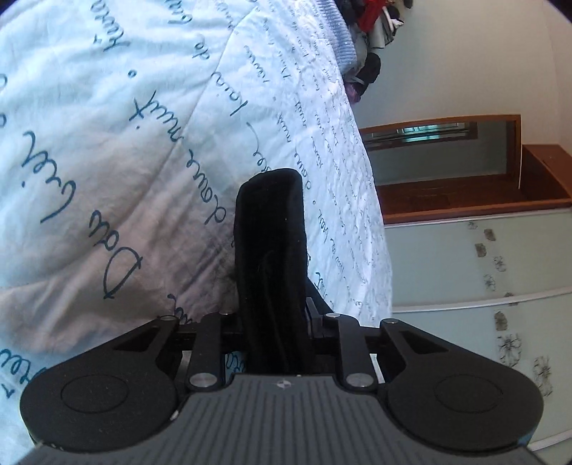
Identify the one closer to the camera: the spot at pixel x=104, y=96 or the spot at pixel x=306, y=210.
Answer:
The nearer one is the spot at pixel x=104, y=96.
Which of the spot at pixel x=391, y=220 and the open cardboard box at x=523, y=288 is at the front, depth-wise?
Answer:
This image doesn't seem to have an open cardboard box in it.
